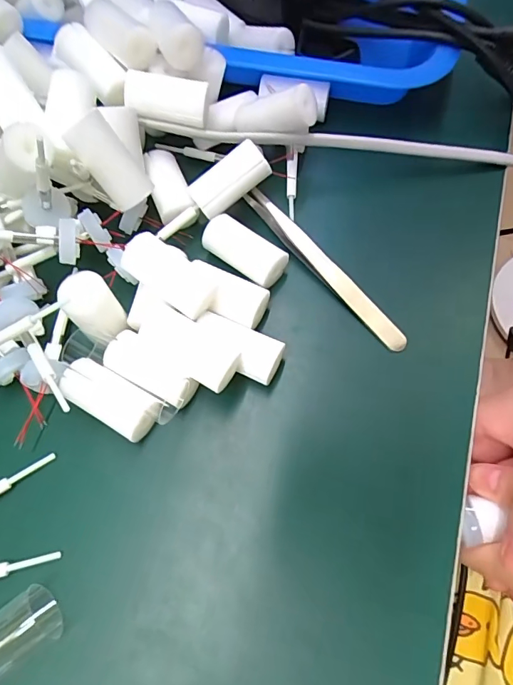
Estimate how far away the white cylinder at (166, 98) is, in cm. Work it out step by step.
Endpoints: (124, 91), (206, 106)
Real size ~ 4.2 cm
Apparent size = sqrt((206 - 124)**2 + (106 - 91)**2) = 83 px
Focal length ~ 450 px
Distance from the camera = focal length * real size / apparent size = 450 * 4.2 / 83 = 22.8 cm
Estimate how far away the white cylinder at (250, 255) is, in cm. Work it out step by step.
Endpoints: (206, 225), (282, 275)
Real size ~ 4.6 cm
Apparent size = sqrt((282 - 206)**2 + (275 - 225)**2) = 91 px
Distance from the camera = focal length * real size / apparent size = 450 * 4.6 / 91 = 22.7 cm
